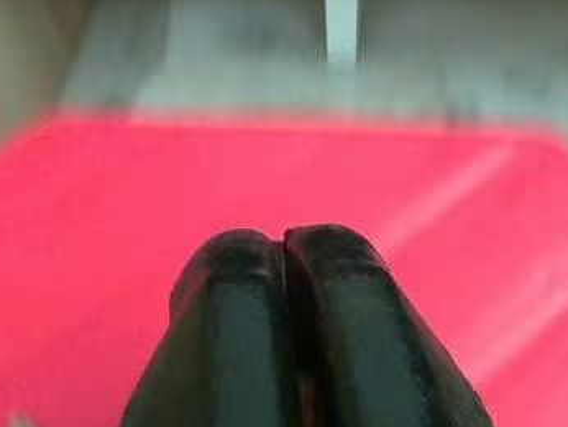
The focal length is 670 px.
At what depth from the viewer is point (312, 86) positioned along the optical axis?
85.0 centimetres

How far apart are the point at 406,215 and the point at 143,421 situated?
166 mm

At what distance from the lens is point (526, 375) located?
190 millimetres

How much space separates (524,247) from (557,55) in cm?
73.3

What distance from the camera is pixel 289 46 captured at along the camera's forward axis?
88.7 centimetres

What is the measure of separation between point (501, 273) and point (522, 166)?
0.124 feet

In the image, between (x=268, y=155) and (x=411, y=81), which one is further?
(x=411, y=81)

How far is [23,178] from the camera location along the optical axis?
244mm

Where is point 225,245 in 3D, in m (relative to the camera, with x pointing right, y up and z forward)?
(-0.007, -0.004, 0.079)

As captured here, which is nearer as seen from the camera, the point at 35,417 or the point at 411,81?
the point at 35,417

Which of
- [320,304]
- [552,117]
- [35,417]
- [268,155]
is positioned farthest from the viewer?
[552,117]

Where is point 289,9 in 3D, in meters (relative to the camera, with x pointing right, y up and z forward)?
(0.007, 0.281, 0.923)

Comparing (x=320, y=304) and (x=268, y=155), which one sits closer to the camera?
(x=320, y=304)

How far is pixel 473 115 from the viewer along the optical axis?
0.817 metres

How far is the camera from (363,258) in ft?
0.255

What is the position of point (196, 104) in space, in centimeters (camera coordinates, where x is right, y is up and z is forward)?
(-11.3, 13.9, 84.7)

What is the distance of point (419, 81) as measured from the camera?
0.846 metres

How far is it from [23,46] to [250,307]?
79.2 centimetres

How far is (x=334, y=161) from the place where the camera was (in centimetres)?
22.9

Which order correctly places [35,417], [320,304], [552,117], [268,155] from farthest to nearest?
[552,117]
[268,155]
[35,417]
[320,304]

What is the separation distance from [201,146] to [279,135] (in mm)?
28

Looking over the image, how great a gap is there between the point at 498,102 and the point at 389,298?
0.810 m

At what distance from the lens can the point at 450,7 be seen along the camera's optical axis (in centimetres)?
90.3
